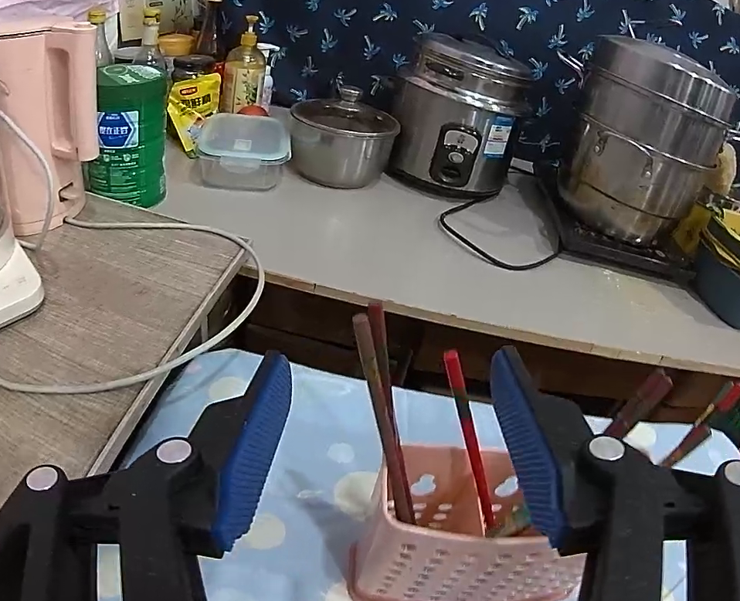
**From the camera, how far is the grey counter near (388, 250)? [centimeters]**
That's 64.9 centimeters.

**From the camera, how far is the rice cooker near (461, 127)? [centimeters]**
That's 72.5 centimeters.

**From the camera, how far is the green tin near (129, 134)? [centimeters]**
That's 52.2 centimeters.

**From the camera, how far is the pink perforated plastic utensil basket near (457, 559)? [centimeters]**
That's 24.4 centimeters.

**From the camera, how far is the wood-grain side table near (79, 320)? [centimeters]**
That's 39.1 centimeters.

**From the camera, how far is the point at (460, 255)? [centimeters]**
That's 67.3 centimeters.

